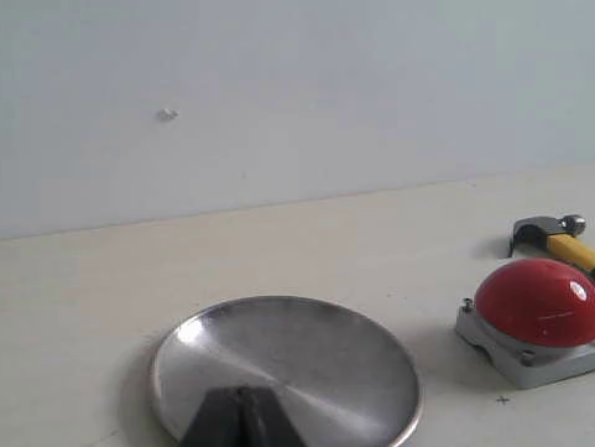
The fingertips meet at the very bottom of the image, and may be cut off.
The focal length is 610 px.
Operator: Could you work out how far sideways the hand must move to line up with the red button @ (542, 302) in cm? A rough figure will do. Count right as positive.
Robot: 21
Operator: By how much should the gripper move forward to bring its tips level with the red button @ (542, 302) in cm? A rough figure will do.
Robot: 29
